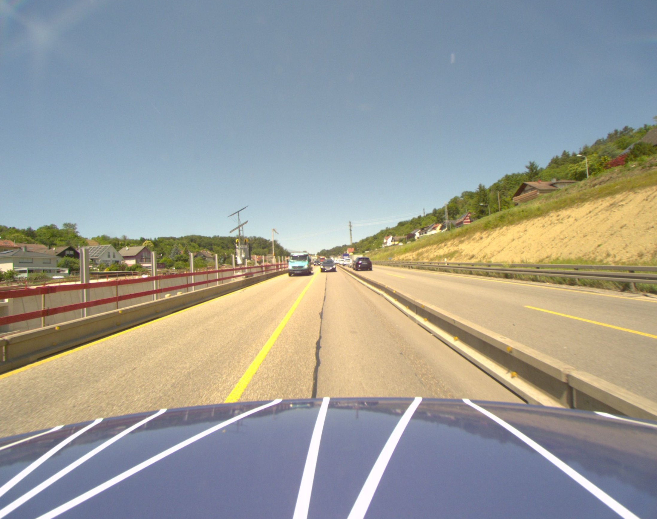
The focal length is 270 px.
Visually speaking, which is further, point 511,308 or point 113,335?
point 511,308

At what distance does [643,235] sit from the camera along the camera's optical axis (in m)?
14.2

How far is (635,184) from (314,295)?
2371 centimetres

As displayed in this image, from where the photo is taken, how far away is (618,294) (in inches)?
378

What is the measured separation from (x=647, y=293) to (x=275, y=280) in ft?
66.1

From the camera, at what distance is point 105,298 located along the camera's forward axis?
128 feet

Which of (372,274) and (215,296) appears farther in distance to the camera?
(372,274)

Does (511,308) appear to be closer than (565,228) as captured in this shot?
Yes

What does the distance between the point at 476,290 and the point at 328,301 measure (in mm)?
6828

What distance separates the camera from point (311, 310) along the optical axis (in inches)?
348

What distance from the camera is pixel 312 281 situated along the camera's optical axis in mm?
20163

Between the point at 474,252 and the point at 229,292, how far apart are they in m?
26.4

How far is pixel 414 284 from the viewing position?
15491mm

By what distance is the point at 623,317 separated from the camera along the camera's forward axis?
663cm

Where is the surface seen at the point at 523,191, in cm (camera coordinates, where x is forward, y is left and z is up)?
(7784, -5507, 1923)

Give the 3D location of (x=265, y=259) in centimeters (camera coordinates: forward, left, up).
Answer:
(4757, 1112, -7)

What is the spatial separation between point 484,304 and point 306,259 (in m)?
20.4

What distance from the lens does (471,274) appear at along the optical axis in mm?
19520

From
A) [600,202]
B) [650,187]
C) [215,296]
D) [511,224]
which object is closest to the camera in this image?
[215,296]

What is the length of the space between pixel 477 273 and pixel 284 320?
51.8 feet

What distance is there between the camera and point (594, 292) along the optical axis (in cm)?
1018

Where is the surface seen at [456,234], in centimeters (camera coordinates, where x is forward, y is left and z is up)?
(4031, -1880, 363)

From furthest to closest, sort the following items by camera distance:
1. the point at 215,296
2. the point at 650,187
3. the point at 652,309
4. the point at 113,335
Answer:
1. the point at 650,187
2. the point at 215,296
3. the point at 652,309
4. the point at 113,335
